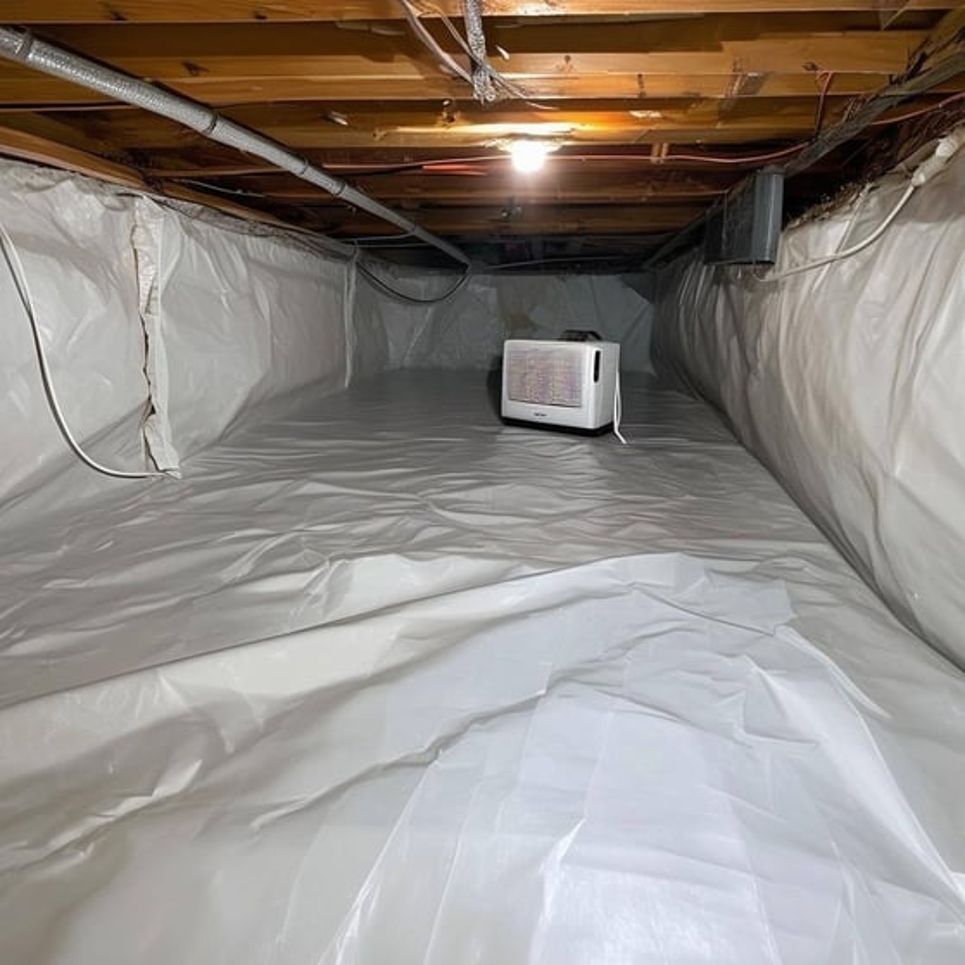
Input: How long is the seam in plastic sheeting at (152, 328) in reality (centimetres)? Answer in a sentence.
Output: The longest visible dimension of the seam in plastic sheeting at (152, 328) is 92.0 cm.
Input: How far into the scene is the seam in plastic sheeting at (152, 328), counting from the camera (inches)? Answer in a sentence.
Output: The camera sees the seam in plastic sheeting at (152, 328) at a depth of 95.3 in.
